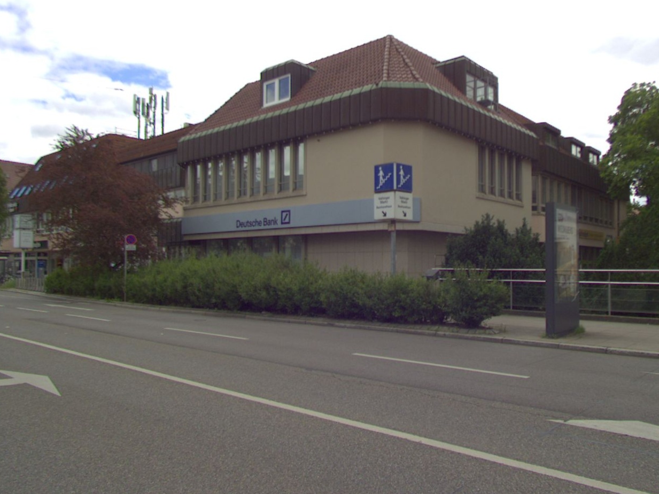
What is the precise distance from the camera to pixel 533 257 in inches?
616

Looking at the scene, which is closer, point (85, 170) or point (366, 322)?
point (366, 322)

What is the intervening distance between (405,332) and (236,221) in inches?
641

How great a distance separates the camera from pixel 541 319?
14393 mm

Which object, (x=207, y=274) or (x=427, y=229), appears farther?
(x=427, y=229)

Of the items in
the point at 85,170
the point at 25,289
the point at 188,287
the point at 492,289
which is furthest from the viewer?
the point at 25,289

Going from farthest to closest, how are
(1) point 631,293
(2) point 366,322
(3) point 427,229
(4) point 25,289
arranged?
1. (4) point 25,289
2. (1) point 631,293
3. (3) point 427,229
4. (2) point 366,322

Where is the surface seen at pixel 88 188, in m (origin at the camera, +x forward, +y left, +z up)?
(26.32, 11.54, 2.75)

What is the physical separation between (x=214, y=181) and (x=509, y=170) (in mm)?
15140

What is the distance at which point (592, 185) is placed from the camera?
3655 centimetres

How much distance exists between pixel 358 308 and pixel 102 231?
1793 centimetres

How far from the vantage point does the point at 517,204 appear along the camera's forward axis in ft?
86.5

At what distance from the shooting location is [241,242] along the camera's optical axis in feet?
93.9

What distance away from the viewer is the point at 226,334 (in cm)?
1178

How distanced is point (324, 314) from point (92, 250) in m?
15.8

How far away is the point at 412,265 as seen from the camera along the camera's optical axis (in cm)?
2122

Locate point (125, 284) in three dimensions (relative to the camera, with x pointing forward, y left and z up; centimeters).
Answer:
(2198, 818, -146)

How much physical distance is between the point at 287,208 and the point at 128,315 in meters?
8.95

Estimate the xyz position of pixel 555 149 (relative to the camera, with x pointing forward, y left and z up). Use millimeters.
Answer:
(33607, -14558, 6109)

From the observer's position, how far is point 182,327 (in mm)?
13255

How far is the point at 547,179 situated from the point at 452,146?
12.7m

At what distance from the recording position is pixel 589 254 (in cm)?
3851

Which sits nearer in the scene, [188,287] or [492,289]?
[492,289]
